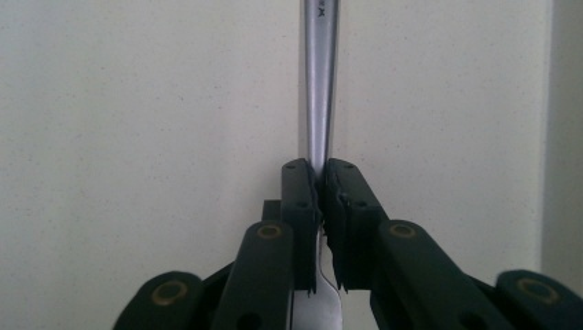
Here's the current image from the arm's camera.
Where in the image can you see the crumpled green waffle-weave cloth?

I can't find the crumpled green waffle-weave cloth in this picture.

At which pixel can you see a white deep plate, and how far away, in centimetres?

I don't see the white deep plate anywhere in the frame.

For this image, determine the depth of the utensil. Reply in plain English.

The z-distance from the camera to the utensil is 10.7 cm.

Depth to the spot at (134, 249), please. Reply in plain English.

The depth at the spot at (134, 249) is 11.3 cm.

